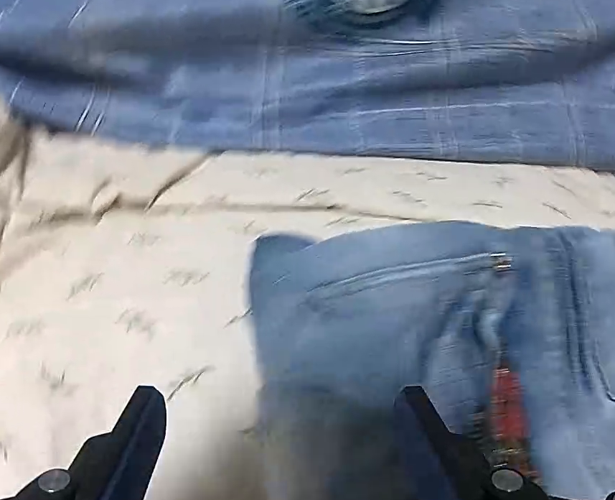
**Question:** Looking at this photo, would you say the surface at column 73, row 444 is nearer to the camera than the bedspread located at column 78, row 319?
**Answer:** yep

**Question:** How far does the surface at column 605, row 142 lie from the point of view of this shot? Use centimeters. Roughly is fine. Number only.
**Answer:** 40

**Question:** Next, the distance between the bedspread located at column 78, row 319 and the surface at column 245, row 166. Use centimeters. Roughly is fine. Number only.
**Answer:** 18

